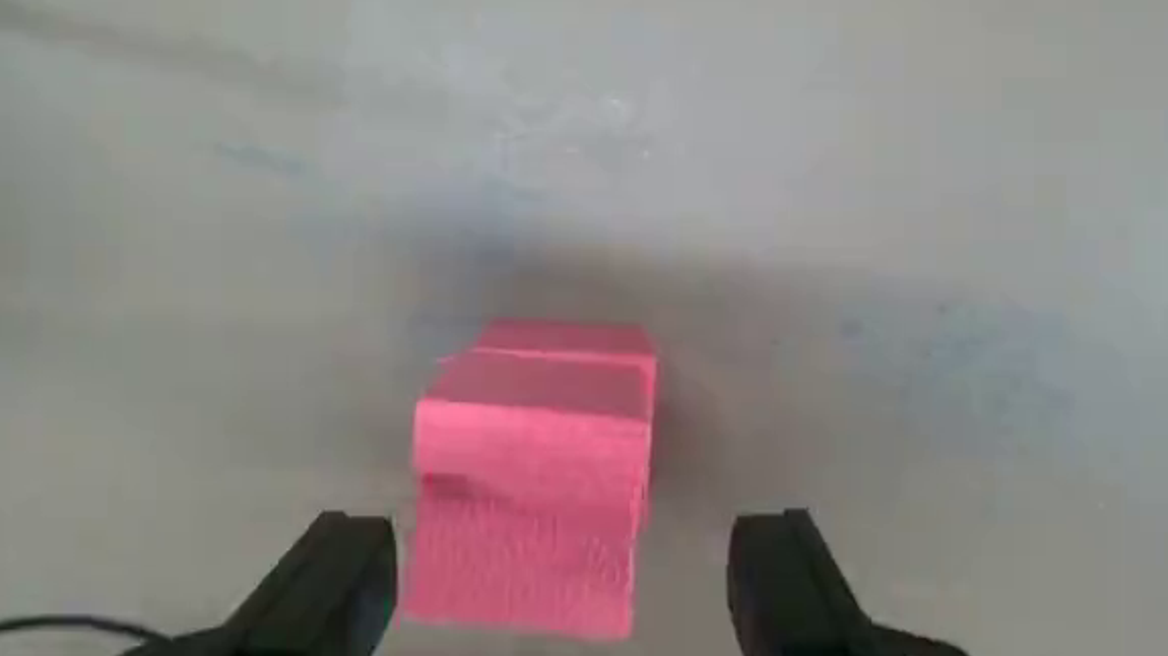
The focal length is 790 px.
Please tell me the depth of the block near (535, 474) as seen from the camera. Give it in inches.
7.8 in
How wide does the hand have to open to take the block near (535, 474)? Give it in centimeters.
5.9 cm
